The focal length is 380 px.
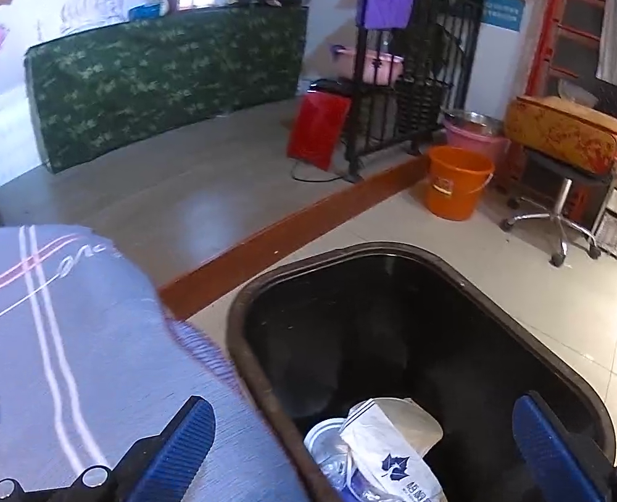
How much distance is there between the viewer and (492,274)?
1.27 m

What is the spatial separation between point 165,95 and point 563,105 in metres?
2.03

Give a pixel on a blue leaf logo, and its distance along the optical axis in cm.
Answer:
[394, 454], 37.8 cm

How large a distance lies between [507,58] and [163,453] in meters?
2.24

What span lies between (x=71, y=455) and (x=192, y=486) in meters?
0.07

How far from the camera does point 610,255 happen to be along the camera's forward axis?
1388 millimetres

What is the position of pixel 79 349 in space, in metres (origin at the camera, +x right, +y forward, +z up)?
(-0.150, 0.206, -0.057)

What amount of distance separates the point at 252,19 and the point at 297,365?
2443mm

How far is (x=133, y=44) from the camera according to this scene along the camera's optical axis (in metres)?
1.72

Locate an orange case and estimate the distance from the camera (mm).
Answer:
[567, 136], 1110 mm

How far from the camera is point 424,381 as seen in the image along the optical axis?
1.269 ft

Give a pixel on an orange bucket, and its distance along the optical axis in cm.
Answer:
(456, 182), 145.9 cm

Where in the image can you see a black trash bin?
[265, 364]

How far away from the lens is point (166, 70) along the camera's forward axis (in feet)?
6.34

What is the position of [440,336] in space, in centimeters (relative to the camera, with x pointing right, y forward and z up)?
(12.7, 34.4, -8.2)

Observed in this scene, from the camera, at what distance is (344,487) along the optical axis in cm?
36.3

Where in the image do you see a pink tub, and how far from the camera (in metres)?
(477, 133), 1.648 metres

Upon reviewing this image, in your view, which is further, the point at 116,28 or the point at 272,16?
the point at 272,16

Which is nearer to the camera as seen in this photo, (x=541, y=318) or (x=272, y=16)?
(x=541, y=318)

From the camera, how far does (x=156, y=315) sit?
0.22 metres

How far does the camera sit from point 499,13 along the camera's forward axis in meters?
1.58

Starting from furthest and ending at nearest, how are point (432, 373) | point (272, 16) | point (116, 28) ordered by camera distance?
point (272, 16), point (116, 28), point (432, 373)

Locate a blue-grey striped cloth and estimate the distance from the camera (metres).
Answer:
(73, 346), 0.209 metres
